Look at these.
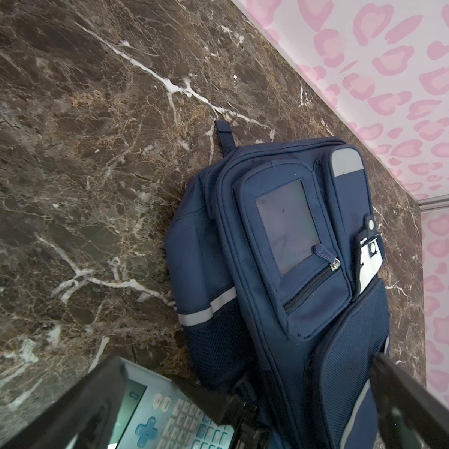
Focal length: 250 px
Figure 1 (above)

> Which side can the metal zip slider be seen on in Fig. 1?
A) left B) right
B)
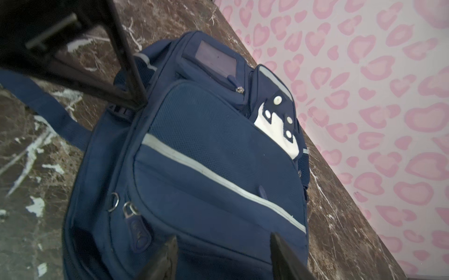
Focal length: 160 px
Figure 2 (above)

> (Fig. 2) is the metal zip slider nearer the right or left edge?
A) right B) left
B)
